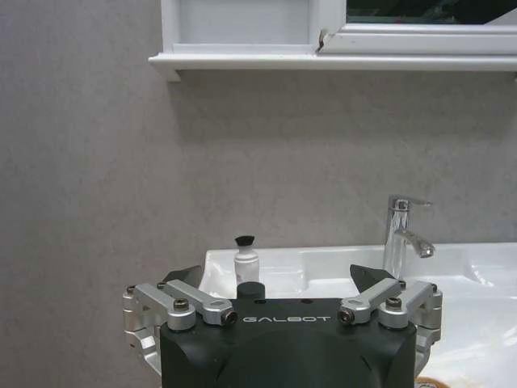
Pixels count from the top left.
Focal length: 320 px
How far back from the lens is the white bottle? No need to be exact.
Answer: The depth is 489 mm.
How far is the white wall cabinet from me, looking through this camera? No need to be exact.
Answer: 563 mm, roughly.
